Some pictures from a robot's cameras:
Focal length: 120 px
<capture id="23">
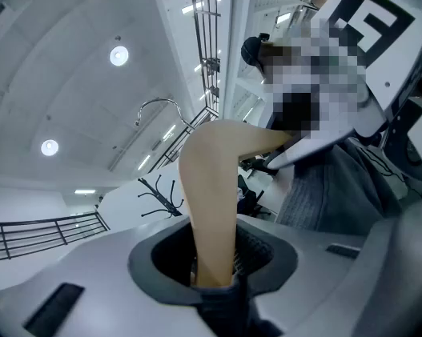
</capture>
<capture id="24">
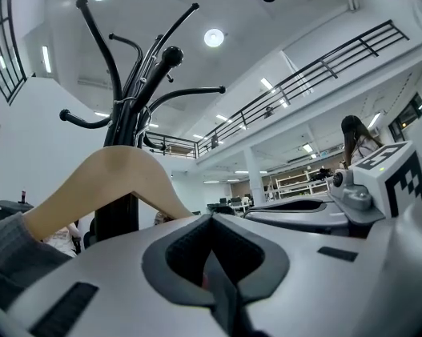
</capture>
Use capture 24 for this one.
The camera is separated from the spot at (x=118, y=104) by 0.15 metres.
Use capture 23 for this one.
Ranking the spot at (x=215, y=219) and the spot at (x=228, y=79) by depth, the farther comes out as the spot at (x=228, y=79).
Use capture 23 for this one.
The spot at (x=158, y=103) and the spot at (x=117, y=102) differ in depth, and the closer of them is the spot at (x=117, y=102).
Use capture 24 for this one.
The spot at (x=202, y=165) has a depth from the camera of 4.92 metres.
